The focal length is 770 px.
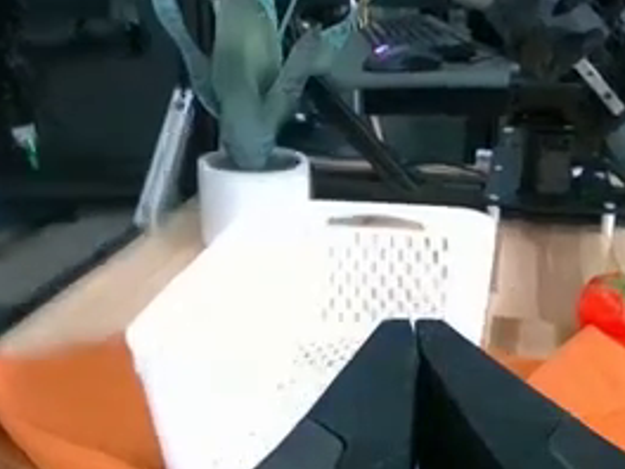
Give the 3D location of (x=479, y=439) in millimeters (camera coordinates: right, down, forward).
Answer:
(15, 19, 70)

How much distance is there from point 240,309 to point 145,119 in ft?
1.699

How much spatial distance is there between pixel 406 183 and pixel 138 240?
0.265 metres

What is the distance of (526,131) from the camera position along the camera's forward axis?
0.725 metres

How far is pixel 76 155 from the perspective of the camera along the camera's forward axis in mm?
910

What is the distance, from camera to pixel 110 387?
1.265 ft

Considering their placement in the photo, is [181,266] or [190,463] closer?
[190,463]

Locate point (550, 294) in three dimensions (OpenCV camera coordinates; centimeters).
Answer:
(18.1, 4.6, 57.5)

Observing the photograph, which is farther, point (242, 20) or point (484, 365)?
point (242, 20)

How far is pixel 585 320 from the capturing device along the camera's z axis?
48.4 cm

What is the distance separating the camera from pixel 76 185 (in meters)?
0.874

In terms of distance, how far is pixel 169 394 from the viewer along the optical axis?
33.4cm

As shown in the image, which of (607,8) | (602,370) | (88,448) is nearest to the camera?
(88,448)

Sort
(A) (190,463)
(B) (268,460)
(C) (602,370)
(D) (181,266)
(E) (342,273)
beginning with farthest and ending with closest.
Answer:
(D) (181,266)
(E) (342,273)
(C) (602,370)
(A) (190,463)
(B) (268,460)

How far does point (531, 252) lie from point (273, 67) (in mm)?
270

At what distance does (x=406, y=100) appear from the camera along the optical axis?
1.146 metres

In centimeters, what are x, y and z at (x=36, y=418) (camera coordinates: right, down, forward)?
(-13.3, 8.9, 37.9)

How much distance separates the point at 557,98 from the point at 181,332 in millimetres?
473

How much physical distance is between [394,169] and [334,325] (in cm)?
29.8

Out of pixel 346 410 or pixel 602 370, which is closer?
pixel 346 410

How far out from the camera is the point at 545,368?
0.413m

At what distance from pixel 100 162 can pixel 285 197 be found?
0.357 meters

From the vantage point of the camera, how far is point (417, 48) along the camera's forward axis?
4.061ft
